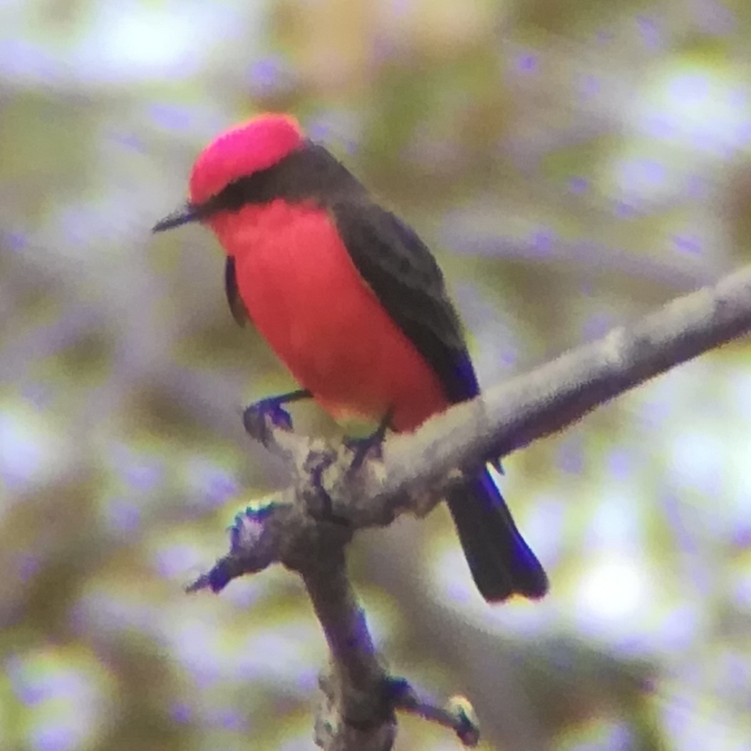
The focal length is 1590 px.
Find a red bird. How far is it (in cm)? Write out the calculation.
Location: (349, 309)
Endpoints: (229, 129), (541, 594)
Span in the image = √((541 − 229)² + (594 − 129)²) = 560 px
Real span ≈ 14.0 cm
Distance from the camera = focal length × real span / span in the image = 1590 × 14.0 / 560 = 39.8 cm
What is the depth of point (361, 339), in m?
0.39
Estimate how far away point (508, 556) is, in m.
0.41
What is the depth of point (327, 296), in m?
0.38
